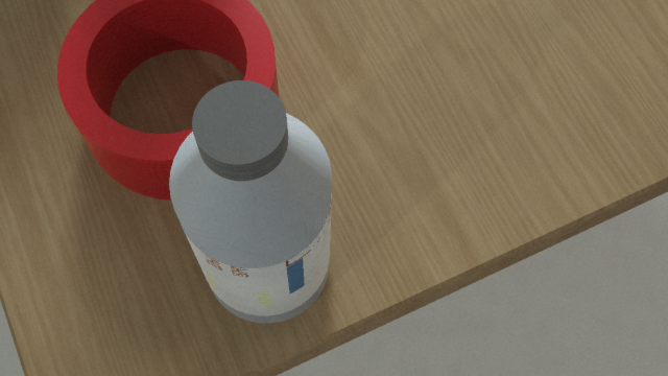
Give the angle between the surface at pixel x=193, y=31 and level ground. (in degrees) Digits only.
90
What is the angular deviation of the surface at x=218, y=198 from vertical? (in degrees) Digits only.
30
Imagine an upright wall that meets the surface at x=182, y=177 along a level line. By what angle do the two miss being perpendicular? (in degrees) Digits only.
60
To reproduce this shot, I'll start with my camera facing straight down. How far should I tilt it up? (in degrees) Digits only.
23
